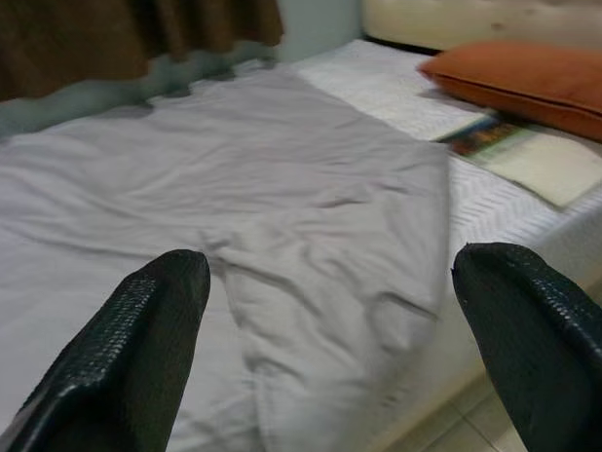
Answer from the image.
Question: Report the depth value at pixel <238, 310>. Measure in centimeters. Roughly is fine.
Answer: Roughly 46 cm.

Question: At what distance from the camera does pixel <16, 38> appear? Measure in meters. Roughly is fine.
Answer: Somewhere near 0.87 m.

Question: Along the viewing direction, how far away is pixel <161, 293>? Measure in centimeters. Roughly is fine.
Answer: Estimated at 7 cm.

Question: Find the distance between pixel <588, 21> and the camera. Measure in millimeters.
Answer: Looks like 815 mm.

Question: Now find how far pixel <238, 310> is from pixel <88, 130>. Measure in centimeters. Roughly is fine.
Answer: Estimated: 75 cm.

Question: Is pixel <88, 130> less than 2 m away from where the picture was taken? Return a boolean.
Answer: True

